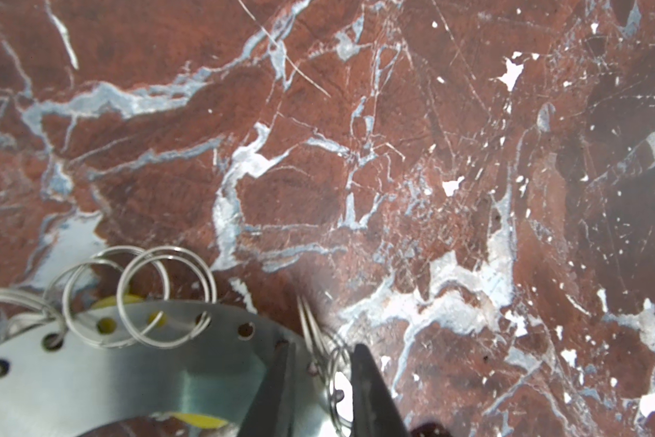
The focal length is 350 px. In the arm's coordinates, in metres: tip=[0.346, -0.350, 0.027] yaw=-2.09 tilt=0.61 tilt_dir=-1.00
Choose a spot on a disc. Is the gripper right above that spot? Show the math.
Disc: pixel (69, 385)
Going straight down, the gripper lands at: (309, 352)
Gap right in the image ~ -0.060 m
Gap up in the image ~ 0.000 m
Image right, in the arm's axes = (cos(yaw), sin(yaw)) = (cos(-2.09), sin(-2.09)) = (-0.496, -0.868)
Image up, in the arm's axes = (-sin(yaw), cos(yaw)) = (0.868, -0.496)
Move = gap right * image right + gap up * image up = -0.060 * (-0.496, -0.868) + 0.000 * (0.868, -0.496) = (0.030, 0.052) m
Target = tip + move = (0.346, -0.350) + (0.030, 0.052) = (0.376, -0.298) m
Distance to move = sqrt(0.030**2 + 0.052**2) = 0.060 m
Lined up (within 0.02 m)? 0.060 >= 0.02, so no
